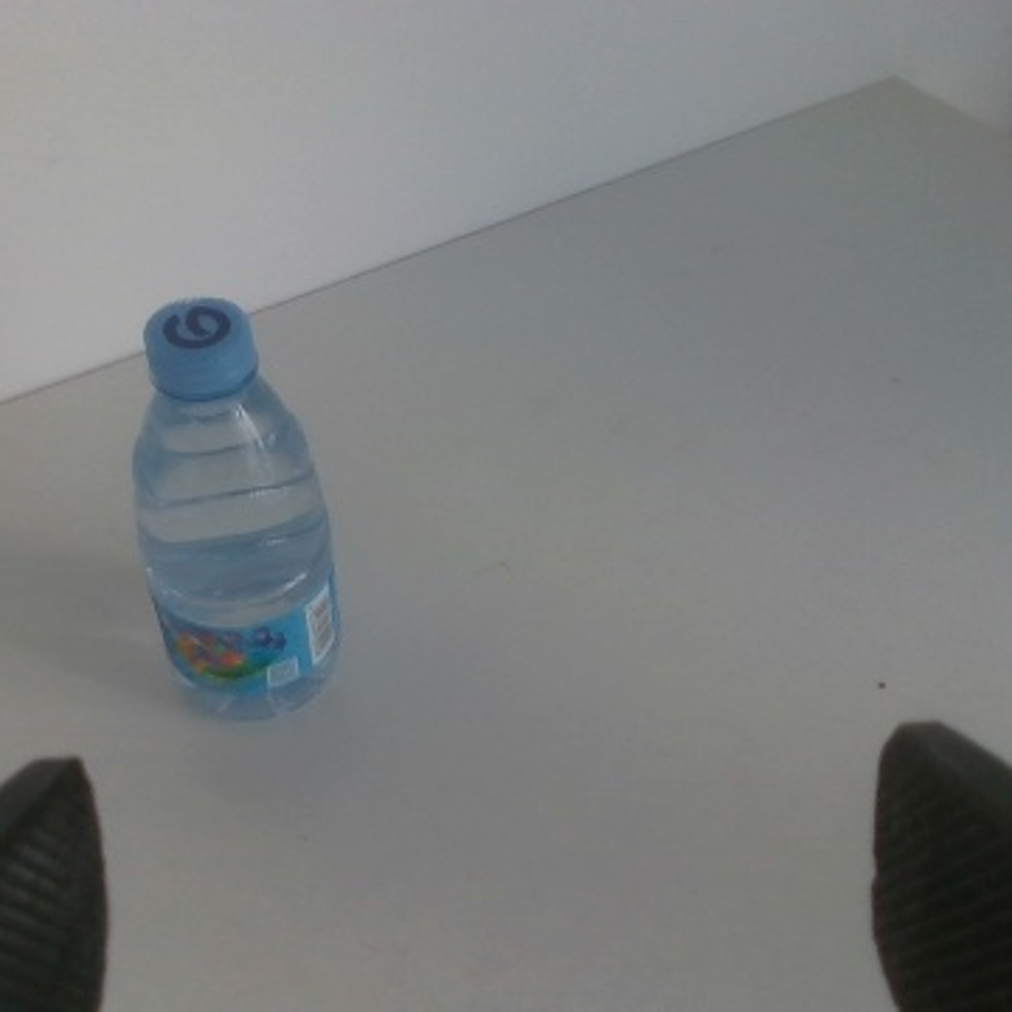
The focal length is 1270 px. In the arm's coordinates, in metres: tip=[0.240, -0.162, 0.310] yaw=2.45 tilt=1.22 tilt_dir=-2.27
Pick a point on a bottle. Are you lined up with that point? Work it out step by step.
Bottle: at (231, 521)
Where the gripper would land, going straight down: below the picture
Offset right in the picture ≈ -0.073 m
Offset up in the picture ≈ 0.226 m
Picture right, in the arm's axes = (cos(yaw), sin(yaw)) = (cos(2.45), sin(2.45)) = (-0.770, 0.638)
Picture up, in the arm's axes = (-sin(yaw), cos(yaw)) = (-0.638, -0.770)
Move = offset right · picture right + offset up · picture up = -0.073 · (-0.770, 0.638) + 0.226 · (-0.638, -0.770) = (-0.088, -0.221) m
New position = tip + move = (0.240, -0.162) + (-0.088, -0.221) = (0.152, -0.383) m
Distance to move = √((-0.088)² + (-0.221)²) = 0.238 m
Lined up (within 0.02 m)? 0.238 ≥ 0.02, so no
